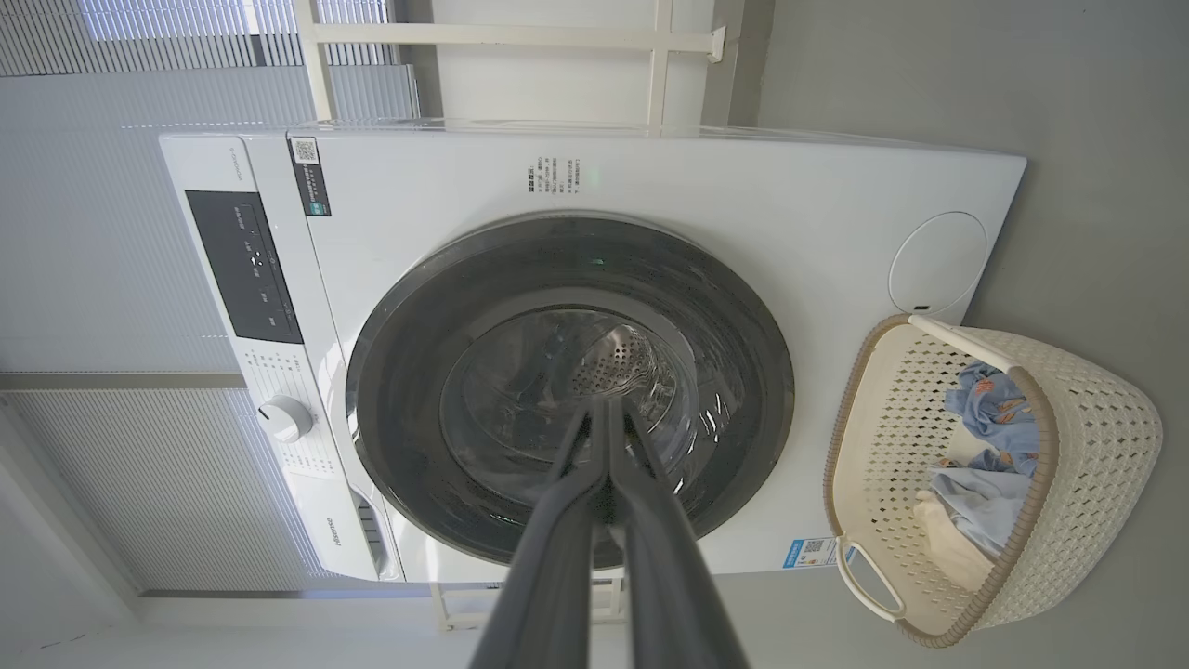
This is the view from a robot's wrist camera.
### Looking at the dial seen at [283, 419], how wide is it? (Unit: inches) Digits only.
2.1

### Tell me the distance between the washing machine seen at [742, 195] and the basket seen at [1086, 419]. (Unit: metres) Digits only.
0.302

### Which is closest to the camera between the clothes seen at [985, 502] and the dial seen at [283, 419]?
clothes

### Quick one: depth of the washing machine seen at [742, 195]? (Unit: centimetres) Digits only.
41.6

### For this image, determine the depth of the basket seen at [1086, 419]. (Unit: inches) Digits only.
12.0

